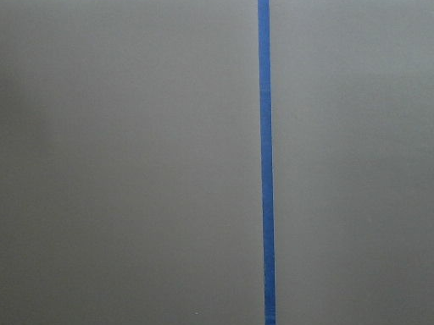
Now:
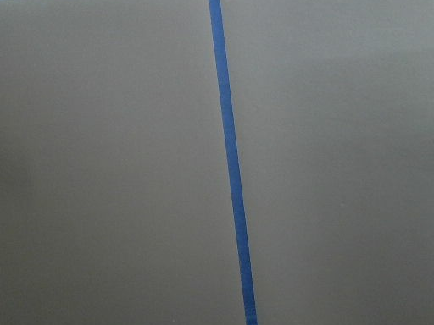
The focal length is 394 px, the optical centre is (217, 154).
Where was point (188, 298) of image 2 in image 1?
[212, 293]
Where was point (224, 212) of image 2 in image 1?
[253, 216]
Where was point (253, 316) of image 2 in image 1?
[272, 316]
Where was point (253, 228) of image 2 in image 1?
[280, 234]
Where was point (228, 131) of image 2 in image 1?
[265, 138]
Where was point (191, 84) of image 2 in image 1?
[233, 89]
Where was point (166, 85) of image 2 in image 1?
[208, 89]
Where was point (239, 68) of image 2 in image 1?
[281, 77]
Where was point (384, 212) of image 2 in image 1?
[411, 231]
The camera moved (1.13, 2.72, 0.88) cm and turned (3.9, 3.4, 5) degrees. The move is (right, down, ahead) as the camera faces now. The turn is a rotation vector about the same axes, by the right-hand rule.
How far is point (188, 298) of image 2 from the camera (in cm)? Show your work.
In image 1: (212, 293)
Lens distortion: small
Without the rotation = (212, 293) rotated by (-3.9, -3.4, -5) degrees = (202, 325)
Parallax in y = 325 − 298 = 27 px
Pixels from centre = 325 − 154 = 171 px
Depth = (focal length × move down − pixels from centre × move ahead) / parallax = (394 × 2.72 − 171 × 0.88) / 27 = (1071.68 − 150.48) / 27 = 921.2 / 27 = 34.1 cm
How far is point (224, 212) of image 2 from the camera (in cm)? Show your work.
In image 1: (253, 216)
Lens distortion: small
Without the rotation = (253, 216) rotated by (-3.9, -3.4, -5) degrees = (236, 241)
Parallax in y = 241 − 212 = 29 px
Pixels from centre = 241 − 154 = 87 px
Depth = (focal length × move down − pixels from centre × move ahead) / parallax = (394 × 2.72 − 87 × 0.88) / 29 = (1071.68 − 76.56) / 29 = 995.12 / 29 = 34.3 cm
